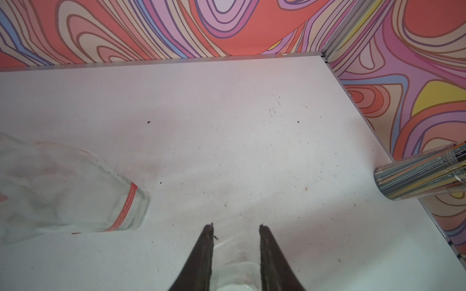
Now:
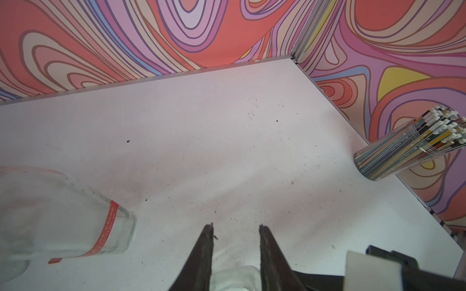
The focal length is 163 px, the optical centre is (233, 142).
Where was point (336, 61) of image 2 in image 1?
[371, 65]
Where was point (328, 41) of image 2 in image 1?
[366, 42]
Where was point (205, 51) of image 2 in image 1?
[233, 38]
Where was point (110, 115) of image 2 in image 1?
[134, 94]
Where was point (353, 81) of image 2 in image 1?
[387, 90]
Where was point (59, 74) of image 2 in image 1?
[89, 46]
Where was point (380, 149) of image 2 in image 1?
[406, 169]
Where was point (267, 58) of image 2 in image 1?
[295, 53]
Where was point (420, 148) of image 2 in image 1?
[455, 176]
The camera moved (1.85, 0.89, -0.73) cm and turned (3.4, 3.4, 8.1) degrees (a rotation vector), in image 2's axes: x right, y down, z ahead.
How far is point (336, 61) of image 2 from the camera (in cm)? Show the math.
Match in image 1: (371, 65)
Lens distortion: small, but non-square pixels can throw off triangulation
Depth ≈ 58.8 cm
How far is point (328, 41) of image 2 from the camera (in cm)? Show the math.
Match in image 1: (366, 42)
Lens distortion: small, but non-square pixels can throw off triangulation
Depth ≈ 59.0 cm
